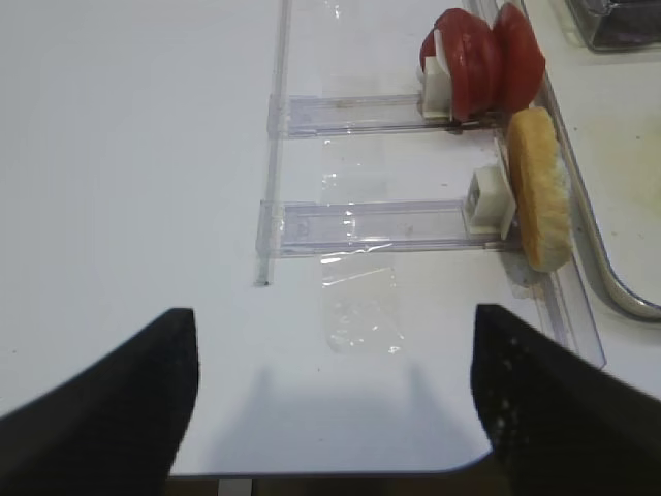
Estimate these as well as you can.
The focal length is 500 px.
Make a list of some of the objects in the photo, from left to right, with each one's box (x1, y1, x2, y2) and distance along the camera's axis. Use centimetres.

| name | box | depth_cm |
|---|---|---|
| clear acrylic rack | [256, 0, 605, 367] | 35.7 |
| red tomato slice | [419, 30, 436, 71] | 36.4 |
| white plastic block | [422, 30, 452, 119] | 35.8 |
| red tomato slice | [436, 9, 472, 122] | 34.1 |
| red tomato slice | [464, 17, 502, 114] | 32.6 |
| white plastic block | [465, 155, 516, 240] | 29.0 |
| red tomato slice | [494, 3, 545, 113] | 32.3 |
| bread slice | [507, 107, 572, 272] | 23.6 |

